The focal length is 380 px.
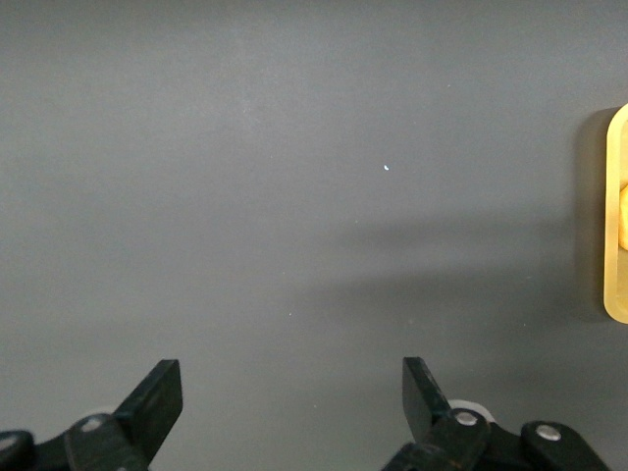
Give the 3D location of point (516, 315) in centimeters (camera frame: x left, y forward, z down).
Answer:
(-25.8, 48.9, 9.8)

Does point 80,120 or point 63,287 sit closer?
point 80,120

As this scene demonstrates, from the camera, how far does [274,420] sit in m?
0.545

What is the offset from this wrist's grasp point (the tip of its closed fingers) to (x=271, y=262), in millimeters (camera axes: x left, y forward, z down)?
(48, 325, -33)

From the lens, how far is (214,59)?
1.433 feet

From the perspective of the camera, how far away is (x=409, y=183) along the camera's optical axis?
18.01 inches

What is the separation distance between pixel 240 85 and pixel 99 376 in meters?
0.450

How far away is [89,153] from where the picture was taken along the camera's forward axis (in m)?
0.470

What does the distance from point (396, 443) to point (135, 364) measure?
0.389 m

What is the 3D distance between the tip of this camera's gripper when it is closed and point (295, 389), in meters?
0.396

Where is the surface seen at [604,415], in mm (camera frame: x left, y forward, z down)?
(-393, 515, 240)

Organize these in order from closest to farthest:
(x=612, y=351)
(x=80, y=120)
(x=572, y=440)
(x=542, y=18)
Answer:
(x=572, y=440), (x=542, y=18), (x=80, y=120), (x=612, y=351)

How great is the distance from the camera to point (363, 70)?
431mm

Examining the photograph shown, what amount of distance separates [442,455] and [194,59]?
0.469m

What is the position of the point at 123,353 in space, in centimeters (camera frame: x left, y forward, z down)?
(27.4, 53.3, 16.1)

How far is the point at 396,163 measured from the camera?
17.83 inches

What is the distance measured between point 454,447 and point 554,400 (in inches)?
21.20

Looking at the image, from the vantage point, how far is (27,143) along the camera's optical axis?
1.545 ft

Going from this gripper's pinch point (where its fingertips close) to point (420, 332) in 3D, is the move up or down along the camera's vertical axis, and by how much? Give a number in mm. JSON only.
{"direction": "down", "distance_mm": 60}

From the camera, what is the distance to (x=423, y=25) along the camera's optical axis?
417 millimetres

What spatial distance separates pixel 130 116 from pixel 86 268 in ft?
0.693

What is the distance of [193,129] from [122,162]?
0.335 feet

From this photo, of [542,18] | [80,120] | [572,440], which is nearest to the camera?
[572,440]

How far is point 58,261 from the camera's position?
506 mm

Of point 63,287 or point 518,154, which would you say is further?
point 63,287

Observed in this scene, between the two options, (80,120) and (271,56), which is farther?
(80,120)

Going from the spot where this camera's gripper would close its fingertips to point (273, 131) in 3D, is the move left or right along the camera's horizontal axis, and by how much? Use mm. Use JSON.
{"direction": "left", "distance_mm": 42}
